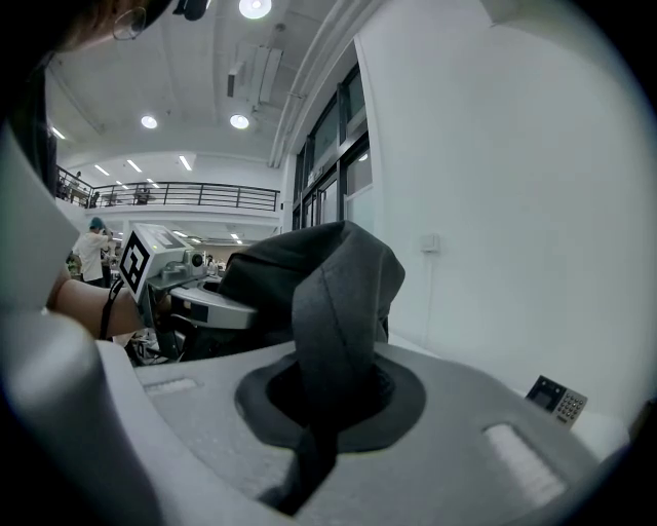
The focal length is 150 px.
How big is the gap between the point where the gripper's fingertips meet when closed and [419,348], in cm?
81.1

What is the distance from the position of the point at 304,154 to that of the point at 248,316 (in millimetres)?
4673

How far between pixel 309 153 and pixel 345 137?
1966 millimetres

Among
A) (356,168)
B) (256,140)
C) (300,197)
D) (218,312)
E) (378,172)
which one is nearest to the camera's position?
(218,312)

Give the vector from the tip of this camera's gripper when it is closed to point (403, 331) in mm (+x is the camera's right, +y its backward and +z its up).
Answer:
(421, -673, -349)

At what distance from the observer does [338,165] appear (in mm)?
2005

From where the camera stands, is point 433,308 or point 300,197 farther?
point 300,197

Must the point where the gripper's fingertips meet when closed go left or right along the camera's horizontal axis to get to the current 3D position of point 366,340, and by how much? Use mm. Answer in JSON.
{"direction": "right", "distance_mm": 26}

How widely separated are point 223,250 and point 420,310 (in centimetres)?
909.6

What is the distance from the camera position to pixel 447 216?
606 millimetres

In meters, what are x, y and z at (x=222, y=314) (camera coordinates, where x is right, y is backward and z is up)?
(-0.107, -0.131, -0.055)

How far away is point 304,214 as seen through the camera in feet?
11.322

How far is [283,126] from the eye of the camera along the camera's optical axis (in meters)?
3.399

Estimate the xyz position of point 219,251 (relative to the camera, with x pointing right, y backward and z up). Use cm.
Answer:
(-592.0, -727.9, 44.9)

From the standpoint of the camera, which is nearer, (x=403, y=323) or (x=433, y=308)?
(x=433, y=308)

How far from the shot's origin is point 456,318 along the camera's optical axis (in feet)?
1.781

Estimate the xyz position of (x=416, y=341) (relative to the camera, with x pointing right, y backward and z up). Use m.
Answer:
(0.453, -0.702, -0.432)

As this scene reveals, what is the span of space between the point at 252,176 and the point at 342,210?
182.45 inches

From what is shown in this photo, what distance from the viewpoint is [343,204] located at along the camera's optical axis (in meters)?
2.003

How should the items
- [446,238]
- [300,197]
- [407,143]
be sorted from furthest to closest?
[300,197] → [407,143] → [446,238]

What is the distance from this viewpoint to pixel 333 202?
236.4 cm

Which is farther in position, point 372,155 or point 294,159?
point 294,159

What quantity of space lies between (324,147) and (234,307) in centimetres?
366.1

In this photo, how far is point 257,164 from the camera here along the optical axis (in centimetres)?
484.1

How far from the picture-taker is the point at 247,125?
3.671m

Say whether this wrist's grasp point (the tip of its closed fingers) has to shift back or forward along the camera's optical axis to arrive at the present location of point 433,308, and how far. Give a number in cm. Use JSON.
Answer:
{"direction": "forward", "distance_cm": 53.9}

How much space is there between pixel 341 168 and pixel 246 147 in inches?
185.83
